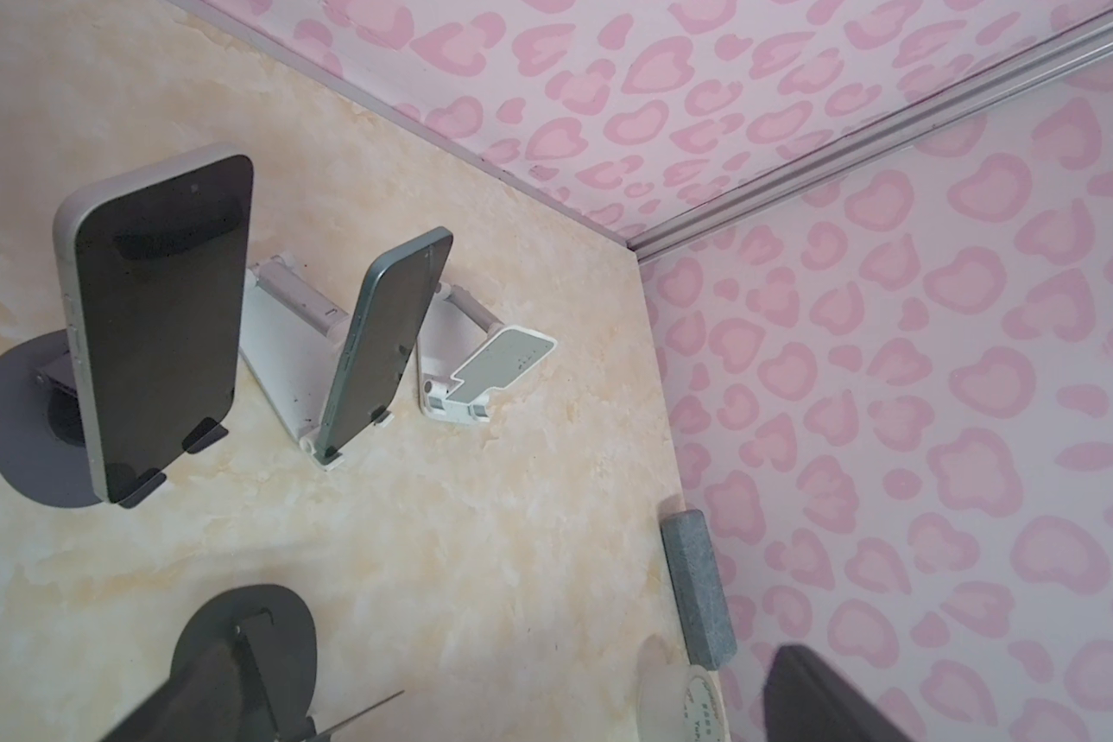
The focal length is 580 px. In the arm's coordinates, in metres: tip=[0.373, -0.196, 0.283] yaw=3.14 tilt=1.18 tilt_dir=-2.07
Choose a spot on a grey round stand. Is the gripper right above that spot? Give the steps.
Grey round stand: pixel (18, 426)
Spot straight below the gripper: (36, 671)
Error right in the image: about -0.037 m
Error up in the image: about 0.097 m
Image right, in the arm's axes = (cos(yaw), sin(yaw)) = (cos(3.14), sin(3.14)) = (-1.000, 0.002)
Image up, in the arm's axes = (-sin(yaw), cos(yaw)) = (-0.002, -1.000)
Move = error right * image right + error up * image up = -0.037 * (-1.000, 0.002) + 0.097 * (-0.002, -1.000) = (0.037, -0.097) m
New position = tip + move = (0.373, -0.196) + (0.037, -0.097) = (0.410, -0.293) m
Distance to move = sqrt(0.037^2 + (-0.097)^2) = 0.104 m
Lined up (within 0.02 m)? 0.104 >= 0.02, so no
